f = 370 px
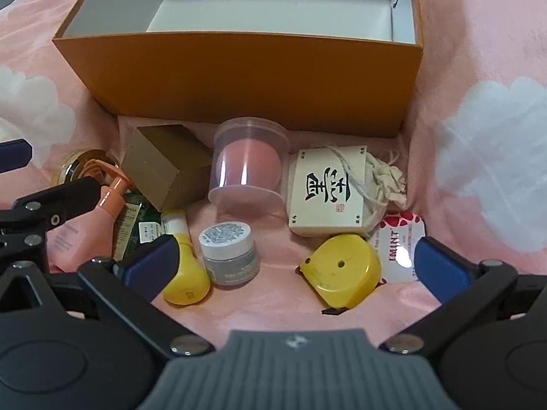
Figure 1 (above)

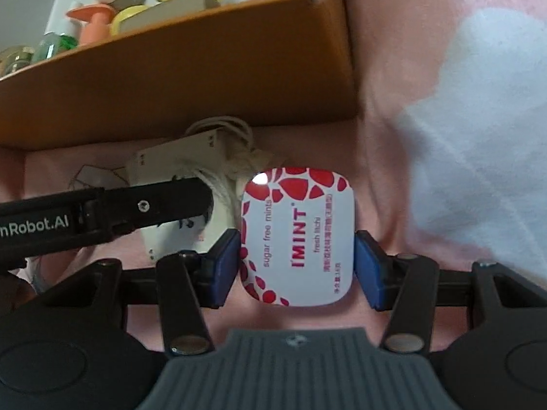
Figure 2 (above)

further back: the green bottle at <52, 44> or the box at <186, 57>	green bottle
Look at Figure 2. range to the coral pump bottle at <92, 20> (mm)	236
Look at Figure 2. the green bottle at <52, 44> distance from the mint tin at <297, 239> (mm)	233
